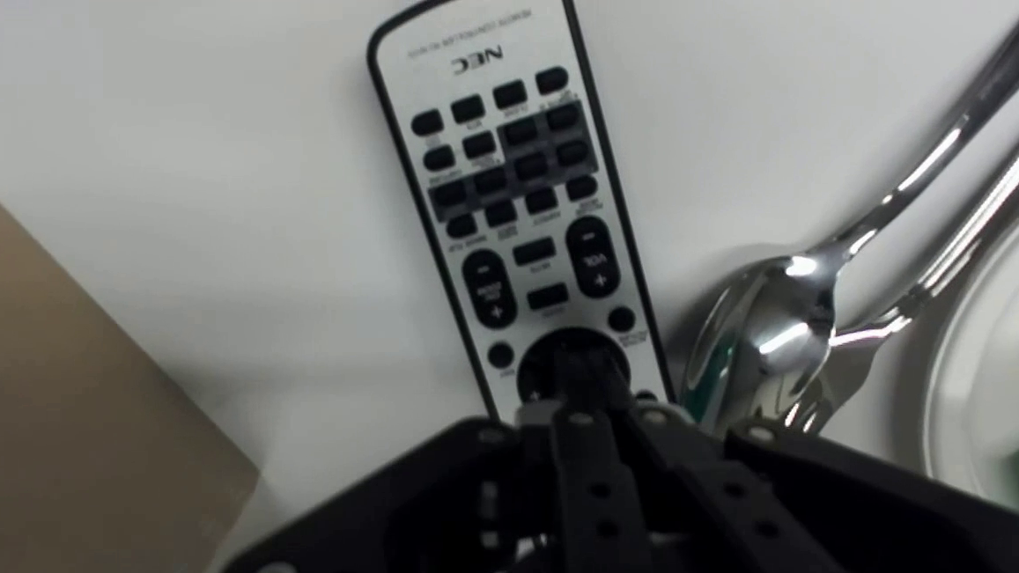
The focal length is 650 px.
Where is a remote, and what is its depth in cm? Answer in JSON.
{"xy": [520, 237], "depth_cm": 16.7}
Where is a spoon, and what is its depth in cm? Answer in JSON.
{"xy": [764, 338], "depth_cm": 17.7}
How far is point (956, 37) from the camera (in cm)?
16.9
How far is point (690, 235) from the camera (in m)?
0.18
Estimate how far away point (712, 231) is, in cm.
18.4
